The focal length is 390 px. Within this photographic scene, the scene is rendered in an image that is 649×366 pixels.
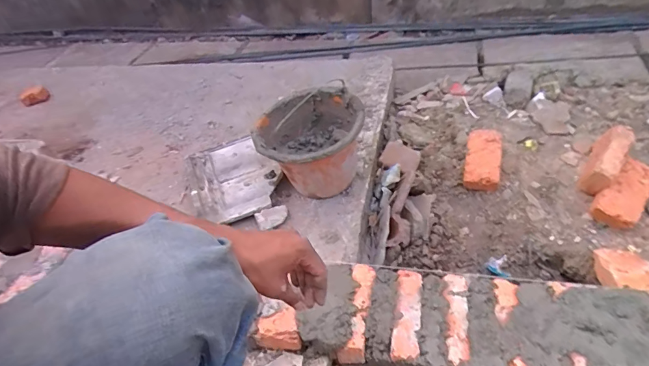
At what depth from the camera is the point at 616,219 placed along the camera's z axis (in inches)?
31.44

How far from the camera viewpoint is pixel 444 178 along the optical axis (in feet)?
3.280

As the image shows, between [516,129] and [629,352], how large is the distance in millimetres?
635

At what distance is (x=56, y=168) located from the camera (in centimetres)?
35.7

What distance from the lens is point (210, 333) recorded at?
0.830 ft

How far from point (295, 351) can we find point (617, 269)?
1.920 feet

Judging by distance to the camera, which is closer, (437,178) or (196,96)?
(437,178)

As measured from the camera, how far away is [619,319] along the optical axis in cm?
56.2

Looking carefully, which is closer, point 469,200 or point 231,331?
point 231,331

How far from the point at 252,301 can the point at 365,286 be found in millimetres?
384

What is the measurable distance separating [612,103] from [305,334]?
1.057m

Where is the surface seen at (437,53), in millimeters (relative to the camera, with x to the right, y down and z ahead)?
(495, -563, 1707)

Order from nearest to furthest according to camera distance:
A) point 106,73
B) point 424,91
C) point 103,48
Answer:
point 424,91 < point 106,73 < point 103,48

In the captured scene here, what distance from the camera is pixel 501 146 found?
0.954 metres

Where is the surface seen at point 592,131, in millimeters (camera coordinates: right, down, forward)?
(671, -130, 982)

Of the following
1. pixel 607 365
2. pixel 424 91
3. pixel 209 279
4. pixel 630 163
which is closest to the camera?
pixel 209 279

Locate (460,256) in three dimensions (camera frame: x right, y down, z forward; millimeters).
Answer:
(316, 171, 914)

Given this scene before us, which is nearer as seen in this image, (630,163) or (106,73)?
(630,163)

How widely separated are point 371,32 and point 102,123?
1256 mm

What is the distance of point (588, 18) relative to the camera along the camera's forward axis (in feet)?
5.613

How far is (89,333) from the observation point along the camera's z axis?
0.230 m

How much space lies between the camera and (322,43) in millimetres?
1944

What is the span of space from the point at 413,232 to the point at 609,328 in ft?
1.331
